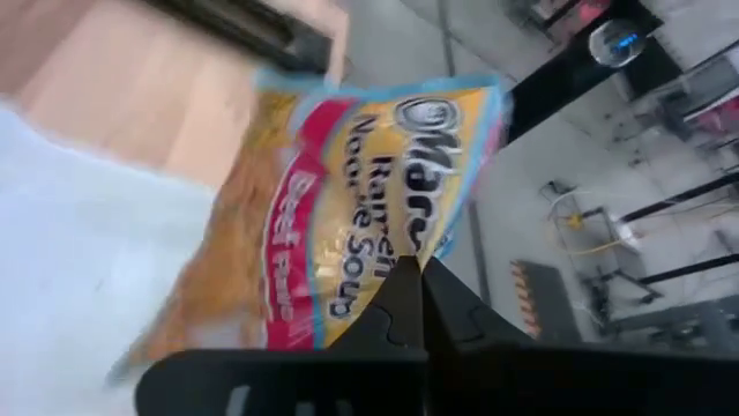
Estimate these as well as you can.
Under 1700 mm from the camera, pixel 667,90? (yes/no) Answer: No.
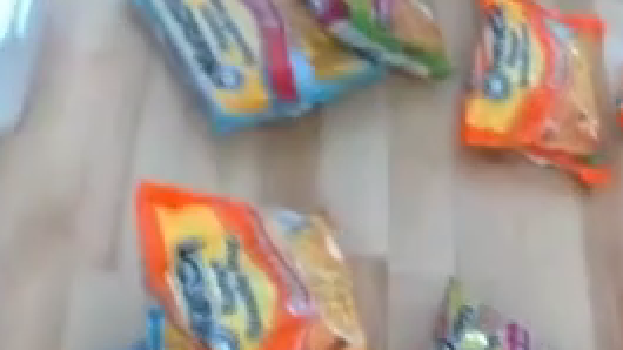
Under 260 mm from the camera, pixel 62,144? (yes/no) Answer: No.
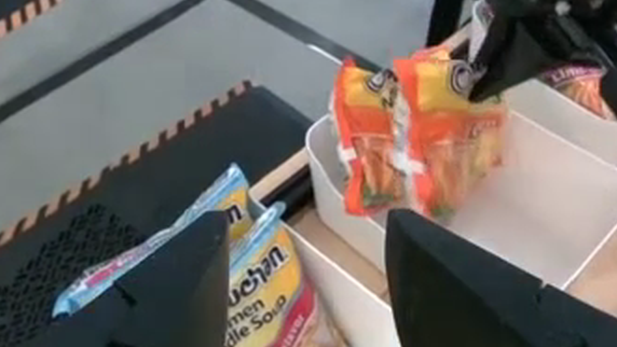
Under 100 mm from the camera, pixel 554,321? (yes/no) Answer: Yes.
